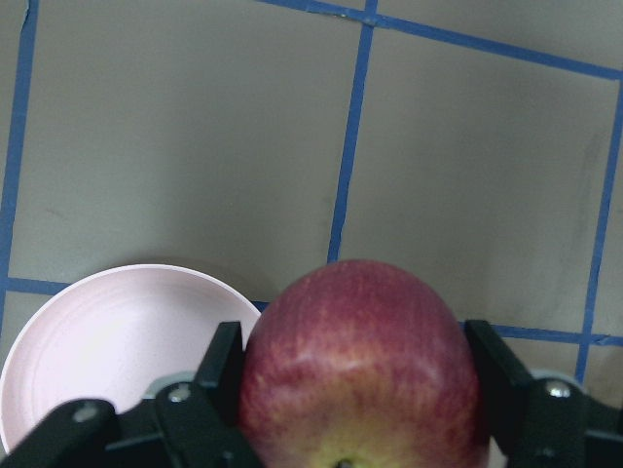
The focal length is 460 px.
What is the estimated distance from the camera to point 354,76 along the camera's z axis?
361 mm

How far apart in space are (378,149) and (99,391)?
0.283 m

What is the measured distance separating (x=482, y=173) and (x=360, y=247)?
122 mm

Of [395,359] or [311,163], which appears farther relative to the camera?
[311,163]

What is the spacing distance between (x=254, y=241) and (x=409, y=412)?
0.257m

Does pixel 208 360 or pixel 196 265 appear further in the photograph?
pixel 196 265

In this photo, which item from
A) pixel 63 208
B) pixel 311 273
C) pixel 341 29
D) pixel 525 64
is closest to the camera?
pixel 311 273

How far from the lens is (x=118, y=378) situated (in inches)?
13.41

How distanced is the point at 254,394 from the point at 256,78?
279mm

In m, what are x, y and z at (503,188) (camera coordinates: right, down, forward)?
(0.158, -0.037, 0.390)

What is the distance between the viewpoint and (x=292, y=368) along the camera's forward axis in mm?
118

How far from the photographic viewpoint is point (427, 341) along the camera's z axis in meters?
0.123

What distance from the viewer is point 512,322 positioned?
0.400m

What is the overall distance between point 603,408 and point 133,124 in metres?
0.330

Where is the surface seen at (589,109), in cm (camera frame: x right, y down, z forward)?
(23.7, -10.7, 39.9)

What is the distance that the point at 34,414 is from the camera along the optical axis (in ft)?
1.064

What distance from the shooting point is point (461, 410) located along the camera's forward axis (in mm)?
119

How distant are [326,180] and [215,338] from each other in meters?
0.243

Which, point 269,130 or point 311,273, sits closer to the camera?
point 311,273

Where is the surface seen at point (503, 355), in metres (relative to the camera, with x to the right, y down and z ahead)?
(0.051, 0.034, 0.125)

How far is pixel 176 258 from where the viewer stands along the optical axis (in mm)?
347

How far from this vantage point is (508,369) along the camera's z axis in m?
0.119

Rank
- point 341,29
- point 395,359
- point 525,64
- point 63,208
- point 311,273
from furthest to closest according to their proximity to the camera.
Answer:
point 525,64 > point 341,29 > point 63,208 > point 311,273 > point 395,359
